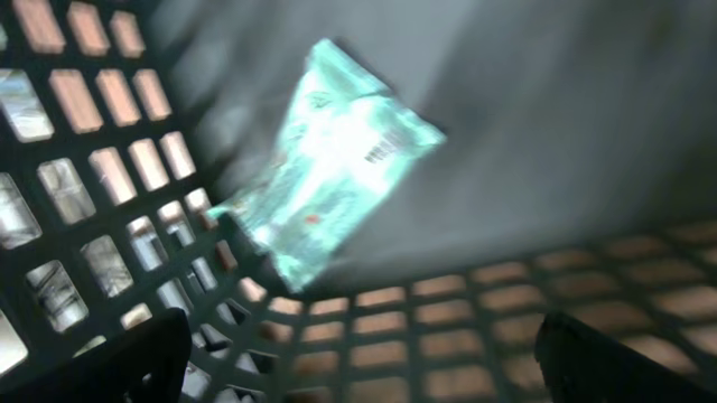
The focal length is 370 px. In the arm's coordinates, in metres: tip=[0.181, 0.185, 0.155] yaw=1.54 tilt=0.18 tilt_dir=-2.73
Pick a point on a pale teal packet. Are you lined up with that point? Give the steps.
Pale teal packet: at (354, 140)
Spot straight below the gripper: (375, 198)
Offset right in the image: about -0.012 m
Offset up in the image: about 0.035 m
Image right, in the arm's axes = (cos(yaw), sin(yaw)) = (cos(1.54), sin(1.54)) = (0.031, 1.000)
Image up, in the arm's axes = (-sin(yaw), cos(yaw)) = (-1.000, 0.031)
Move = offset right * image right + offset up * image up = -0.012 * (0.031, 1.000) + 0.035 * (-1.000, 0.031) = (-0.035, -0.011) m
New position = tip + move = (0.181, 0.185) + (-0.035, -0.011) = (0.146, 0.174) m
Distance to move = sqrt((-0.035)^2 + (-0.011)^2) = 0.037 m
Lined up (within 0.02 m)? 0.037 >= 0.02, so no
